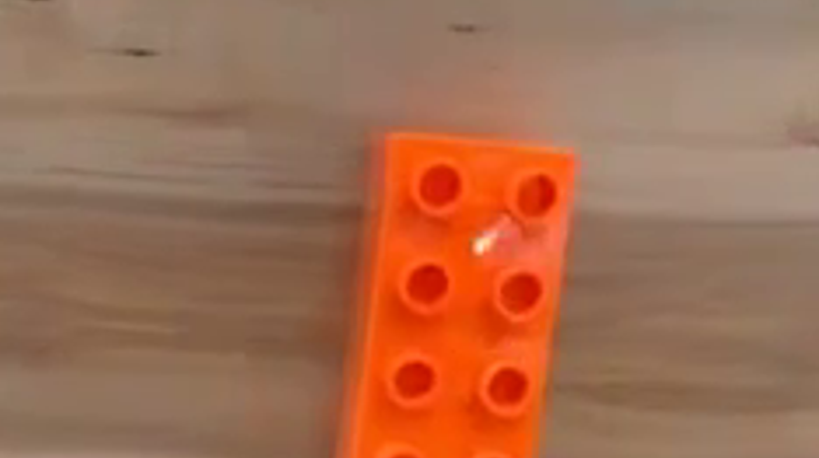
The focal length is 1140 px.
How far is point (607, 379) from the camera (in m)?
0.22
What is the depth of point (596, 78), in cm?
20.6
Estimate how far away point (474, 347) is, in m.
0.19
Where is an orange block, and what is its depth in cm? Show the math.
Location: (460, 288)
Opposite edges: (358, 313), (552, 338)
Apparent size = √((552 - 358)² + (338 - 313)²) = 196 px
Actual size ≈ 3.3 cm
Depth = focal length × actual size / apparent size = 1140 × 3.3 / 196 = 19.2 cm
